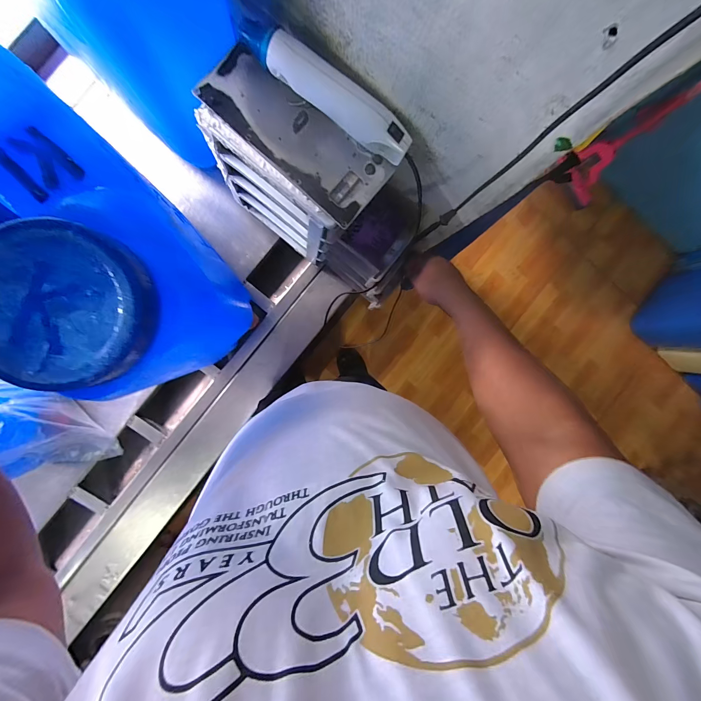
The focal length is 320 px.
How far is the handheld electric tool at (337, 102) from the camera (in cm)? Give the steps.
Opposite edges: (244, 23), (407, 152)
Actual size parallel to the image plane ≈ 24.3 cm
Size in pixels = √((407 − 244)² + (152 − 23)²) = 208 px
Distance from the camera = focal length × actual size ÷ size in pixels = 320 × 24.3 ÷ 208 = 37.4 cm
